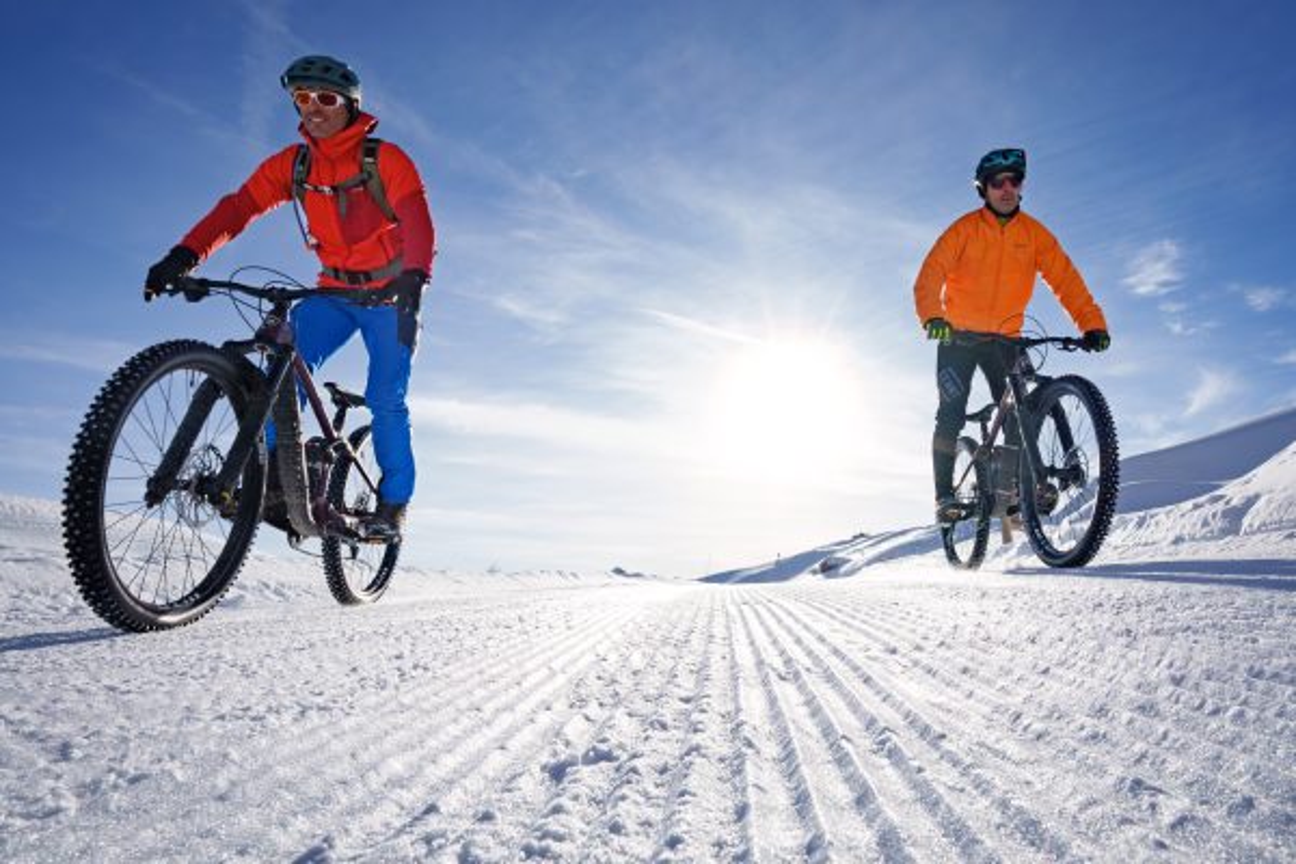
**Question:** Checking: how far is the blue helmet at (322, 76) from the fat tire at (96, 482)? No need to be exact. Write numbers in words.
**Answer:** One hundred fifty-six centimetres.

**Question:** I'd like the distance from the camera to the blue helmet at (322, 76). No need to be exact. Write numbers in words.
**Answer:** Two hundred eighty-two centimetres.

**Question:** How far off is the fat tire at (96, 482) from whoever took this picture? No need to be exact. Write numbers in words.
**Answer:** One hundred ninety-nine centimetres.

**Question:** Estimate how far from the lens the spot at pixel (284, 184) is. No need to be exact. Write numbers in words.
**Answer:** Two hundred ninety-five centimetres.

